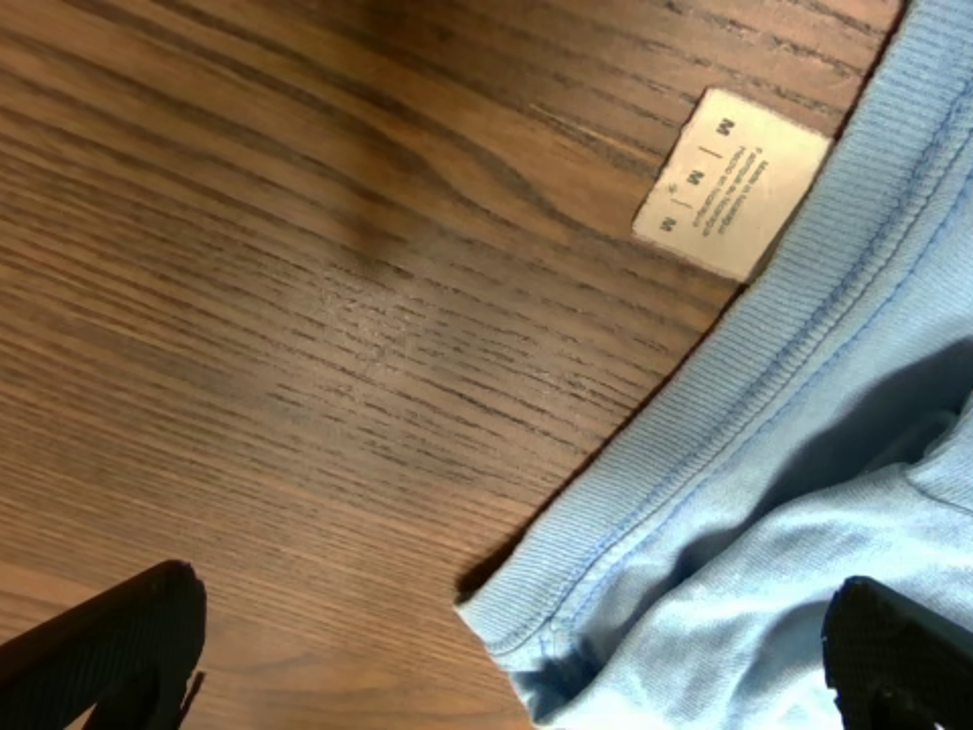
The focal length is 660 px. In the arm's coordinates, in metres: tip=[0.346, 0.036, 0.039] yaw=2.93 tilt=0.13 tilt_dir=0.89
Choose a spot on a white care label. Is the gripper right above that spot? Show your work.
White care label: at (744, 161)
Going straight down, the gripper lands at: (529, 405)
Gap right in the picture: about 0.034 m
Gap up in the picture: about 0.051 m
Picture right, in the arm's axes = (cos(yaw), sin(yaw)) = (cos(2.93), sin(2.93)) = (-0.978, 0.210)
Picture up, in the arm's axes = (-sin(yaw), cos(yaw)) = (-0.210, -0.978)
Move = gap right * picture right + gap up * picture up = 0.034 * (-0.978, 0.210) + 0.051 * (-0.210, -0.978) = (-0.044, -0.043) m
Goal = tip + move = (0.346, 0.036) + (-0.044, -0.043) = (0.302, -0.007) m
Distance to move = sqrt((-0.044)^2 + (-0.043)^2) = 0.062 m
Lined up (within 0.02 m)? 0.062 >= 0.02, so no
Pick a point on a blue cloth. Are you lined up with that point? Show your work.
Blue cloth: at (903, 434)
Going straight down, the gripper lands at: (529, 405)
Gap right in the picture: about 0.077 m
Gap up in the picture: about -0.003 m
Picture right, in the arm's axes = (cos(yaw), sin(yaw)) = (cos(2.93), sin(2.93)) = (-0.978, 0.210)
Picture up, in the arm's axes = (-sin(yaw), cos(yaw)) = (-0.210, -0.978)
Move = gap right * picture right + gap up * picture up = 0.077 * (-0.978, 0.210) + (-0.003) * (-0.210, -0.978) = (-0.075, 0.019) m
Goal = tip + move = (0.346, 0.036) + (-0.075, 0.019) = (0.271, 0.055) m
Distance to move = sqrt((-0.075)^2 + 0.019^2) = 0.077 m
Lined up (within 0.02 m)? 0.077 >= 0.02, so no
